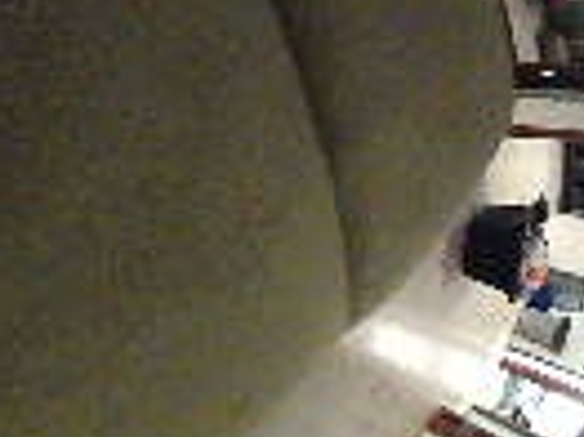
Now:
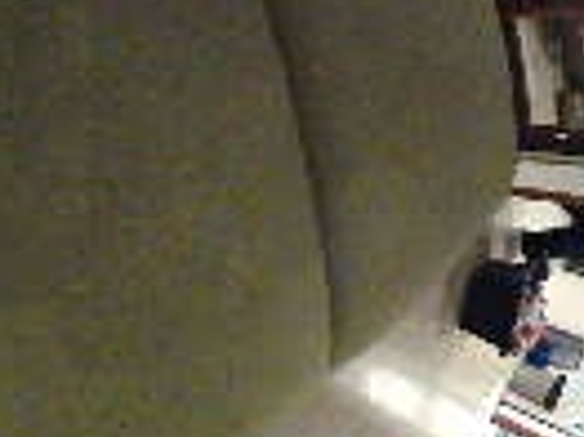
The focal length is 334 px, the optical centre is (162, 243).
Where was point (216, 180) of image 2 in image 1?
[181, 85]
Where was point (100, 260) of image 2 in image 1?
[28, 206]
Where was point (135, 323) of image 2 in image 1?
[93, 290]
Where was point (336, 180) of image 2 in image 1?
[336, 90]
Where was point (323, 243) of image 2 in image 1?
[330, 168]
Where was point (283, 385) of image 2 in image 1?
[299, 353]
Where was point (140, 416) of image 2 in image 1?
[121, 414]
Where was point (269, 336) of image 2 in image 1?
[277, 293]
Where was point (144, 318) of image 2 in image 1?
[105, 283]
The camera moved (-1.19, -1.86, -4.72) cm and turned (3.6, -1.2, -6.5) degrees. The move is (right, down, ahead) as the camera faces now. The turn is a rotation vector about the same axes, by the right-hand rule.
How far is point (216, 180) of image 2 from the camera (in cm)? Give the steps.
Same point in image 1: (181, 85)
Lens distortion: too large to triangulate
Depth by eye ~ 17.0 cm
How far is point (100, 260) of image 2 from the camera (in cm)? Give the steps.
Same point in image 1: (28, 206)
Lens distortion: small
With the camera's turn undone = (28, 206) rotated by (-3.6, 1.2, 6.5) degrees = (41, 213)
Disparity in x = 41 - 100 = -59 px
Pixels from centre = 41 - 162 = -121 px
Depth = (focal length * move right - pixels from centre * move ahead) / disparity = (334 * (-1.19) - (-121) * (-4.72)) / (-59) = (-397.46 - 571.12) / (-59) = -968.58 / (-59) = 16.4 cm
